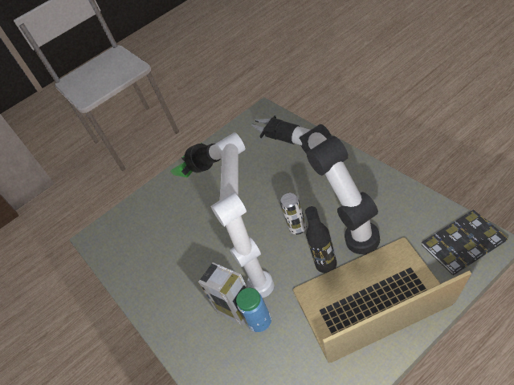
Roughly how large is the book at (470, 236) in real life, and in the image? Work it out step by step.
Physical span ≈ 17.9 cm
Edge pixels: (436, 259), (491, 223)
Span in the image = sqrt((491 - 436)^2 + (259 - 223)^2) = 66 px
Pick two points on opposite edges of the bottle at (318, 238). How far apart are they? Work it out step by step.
Physical span ≈ 5.5 cm
Edge pixels: (308, 242), (329, 236)
Span in the image = sqrt((329 - 308)^2 + (242 - 236)^2) = 22 px
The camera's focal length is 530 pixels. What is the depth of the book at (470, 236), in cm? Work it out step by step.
Depth = focal length * physical span / span in the image = 530 * 17.9 / 66 = 143.7 cm
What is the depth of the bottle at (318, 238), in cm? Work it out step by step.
Depth = focal length * physical span / span in the image = 530 * 5.5 / 22 = 132.5 cm
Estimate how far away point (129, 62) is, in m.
2.869
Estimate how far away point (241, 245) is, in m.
1.266
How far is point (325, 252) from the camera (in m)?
1.370
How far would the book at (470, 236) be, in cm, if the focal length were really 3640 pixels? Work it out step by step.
Depth = focal length * physical span / span in the image = 3640 * 17.9 / 66 = 987.2 cm
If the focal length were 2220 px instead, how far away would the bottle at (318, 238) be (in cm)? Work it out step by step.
Depth = focal length * physical span / span in the image = 2220 * 5.5 / 22 = 555.0 cm
